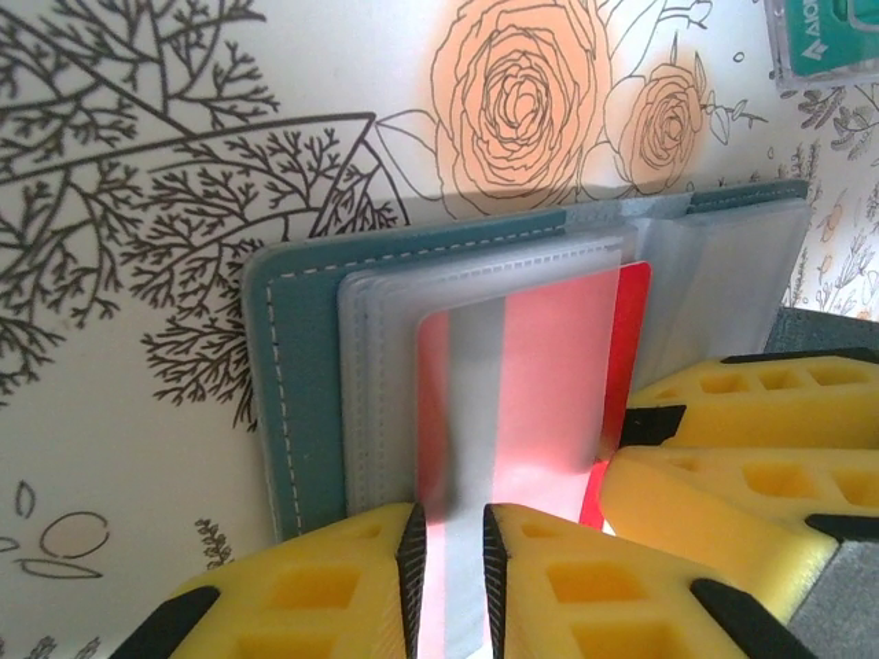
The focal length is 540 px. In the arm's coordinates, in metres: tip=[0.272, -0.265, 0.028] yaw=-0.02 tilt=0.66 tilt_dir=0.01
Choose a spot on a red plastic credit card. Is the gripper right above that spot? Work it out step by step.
Red plastic credit card: at (632, 337)
Spot straight below the gripper: (445, 517)
Error right in the picture ≈ 0.047 m
Error up in the picture ≈ 0.023 m
Picture right, in the arm's axes = (cos(yaw), sin(yaw)) = (cos(-0.02), sin(-0.02)) = (1.000, -0.020)
Picture up, in the arm's axes = (-sin(yaw), cos(yaw)) = (0.020, 1.000)
Move = error right × picture right + error up × picture up = 0.047 × (1.000, -0.020) + 0.023 × (0.020, 1.000) = (0.047, 0.022) m
Target = tip + move = (0.272, -0.265) + (0.047, 0.022) = (0.319, -0.243) m
Length of the move = √(0.047² + 0.022²) = 0.052 m
Lined up (within 0.02 m)? 0.052 ≥ 0.02, so no
